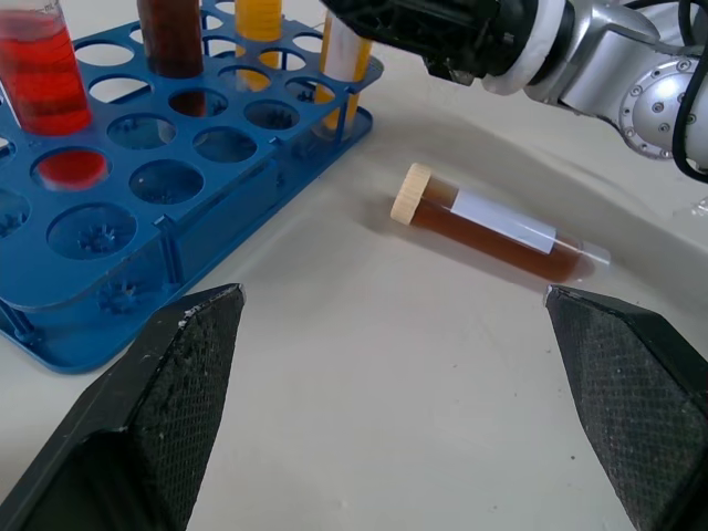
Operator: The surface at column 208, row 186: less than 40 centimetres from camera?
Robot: yes
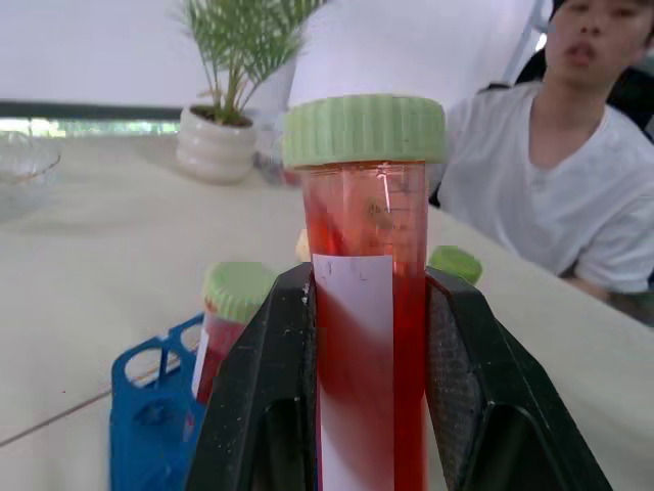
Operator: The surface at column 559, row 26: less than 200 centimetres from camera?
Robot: yes
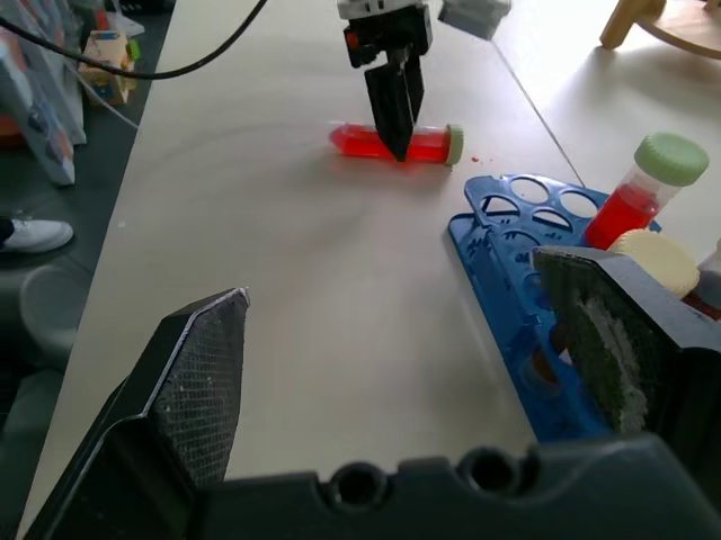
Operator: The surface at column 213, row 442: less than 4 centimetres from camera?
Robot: no
